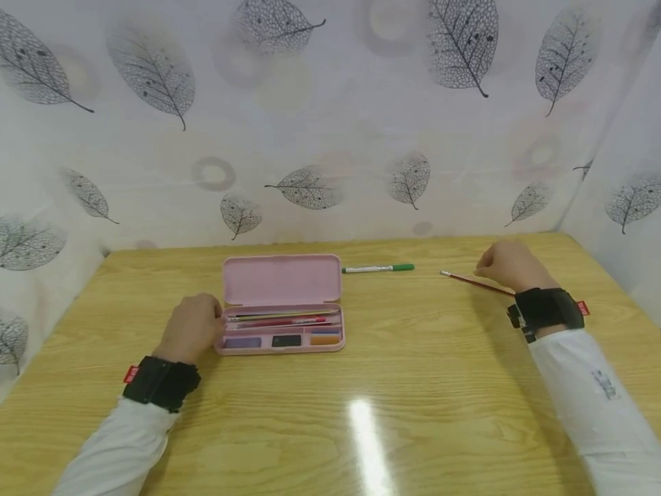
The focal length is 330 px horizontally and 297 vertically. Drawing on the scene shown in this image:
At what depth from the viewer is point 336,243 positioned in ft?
2.306

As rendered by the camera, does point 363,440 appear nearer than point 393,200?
Yes

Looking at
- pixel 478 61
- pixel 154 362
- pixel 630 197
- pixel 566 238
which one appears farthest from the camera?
pixel 566 238

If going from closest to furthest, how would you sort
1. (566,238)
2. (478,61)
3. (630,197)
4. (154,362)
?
(154,362) → (478,61) → (630,197) → (566,238)

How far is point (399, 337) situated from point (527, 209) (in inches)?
16.00

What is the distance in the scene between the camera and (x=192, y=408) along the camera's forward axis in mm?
448

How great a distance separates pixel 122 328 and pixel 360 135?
525 millimetres

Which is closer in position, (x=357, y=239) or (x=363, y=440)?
(x=363, y=440)

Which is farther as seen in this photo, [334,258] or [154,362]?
[334,258]

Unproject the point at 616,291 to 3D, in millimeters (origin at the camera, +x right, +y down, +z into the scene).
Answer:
(526, 89, 581)

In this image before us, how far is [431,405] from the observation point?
0.438 metres

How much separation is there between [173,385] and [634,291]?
0.756 meters

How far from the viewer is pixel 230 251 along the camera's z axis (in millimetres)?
690

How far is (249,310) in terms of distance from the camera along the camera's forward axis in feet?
1.826

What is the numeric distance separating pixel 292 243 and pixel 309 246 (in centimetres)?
3.9

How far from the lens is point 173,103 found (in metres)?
0.489

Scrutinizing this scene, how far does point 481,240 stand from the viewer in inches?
27.15

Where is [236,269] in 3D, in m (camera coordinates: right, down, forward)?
(-0.162, 0.041, 0.564)

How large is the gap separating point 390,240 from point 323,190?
0.654ft

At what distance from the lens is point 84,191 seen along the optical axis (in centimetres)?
58.6

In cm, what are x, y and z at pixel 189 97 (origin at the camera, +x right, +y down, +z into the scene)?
(-20.7, -24.5, 48.4)

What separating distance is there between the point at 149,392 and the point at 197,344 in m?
0.074

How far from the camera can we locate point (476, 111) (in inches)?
19.81
